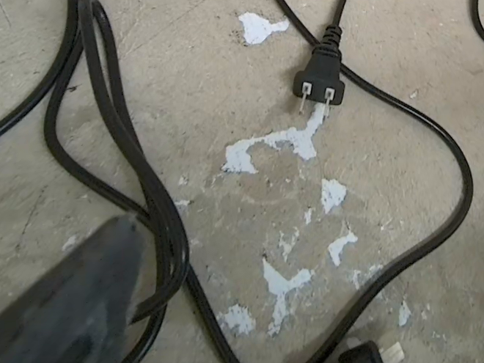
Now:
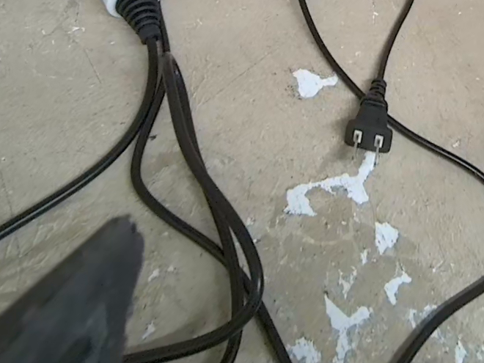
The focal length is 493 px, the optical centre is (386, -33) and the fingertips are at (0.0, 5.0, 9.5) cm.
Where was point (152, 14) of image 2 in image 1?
out of view
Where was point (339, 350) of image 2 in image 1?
[276, 316]
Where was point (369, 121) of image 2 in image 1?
[320, 72]
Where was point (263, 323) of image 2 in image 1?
[192, 291]
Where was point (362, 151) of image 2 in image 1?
[312, 103]
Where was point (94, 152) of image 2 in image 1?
[0, 106]
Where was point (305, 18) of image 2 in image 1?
out of view
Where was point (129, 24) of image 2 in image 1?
out of view
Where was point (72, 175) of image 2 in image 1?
out of view
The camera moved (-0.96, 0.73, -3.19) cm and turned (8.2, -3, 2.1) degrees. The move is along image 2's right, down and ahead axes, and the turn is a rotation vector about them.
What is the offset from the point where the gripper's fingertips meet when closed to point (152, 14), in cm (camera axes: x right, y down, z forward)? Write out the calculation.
In image 1: out of view, so can't triangulate
Estimated depth ~ 29.3 cm
Right of the camera ~ -13.9 cm
Down from the camera ~ 2.6 cm
From the fingertips = (right, down, depth) - fingertips = (-13.9, 2.6, 29.3) - (0.0, 5.0, 9.5) = (-13.9, -2.4, 19.8) cm
If I closed now, would that point be between the fingertips? no
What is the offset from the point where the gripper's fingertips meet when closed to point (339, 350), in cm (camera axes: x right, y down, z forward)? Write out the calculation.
In image 1: (276, 316)
Lens distortion: small
Corrected for the turn = (276, 316) rotated by (-8.2, 3, -2.1) degrees = (307, 434)
Shift in y = 434 - 350 = 84 px
Pixels from centre = 434 - (-33) = 467 px
Depth = (focal length * move down - pixels from centre * move ahead) / shift = (493 * 0.73 - 467 * (-3.19)) / 84 = (359.89 - (-1489.73)) / 84 = 1849.62 / 84 = 22.0 cm
Right of the camera ~ -2.1 cm
Down from the camera ~ 16.1 cm
From the fingertips = (right, down, depth) - fingertips = (-2.1, 16.1, 22.0) - (0.0, 5.0, 9.5) = (-2.1, 11.1, 12.5) cm
If I closed now, would that point be between the fingertips? no
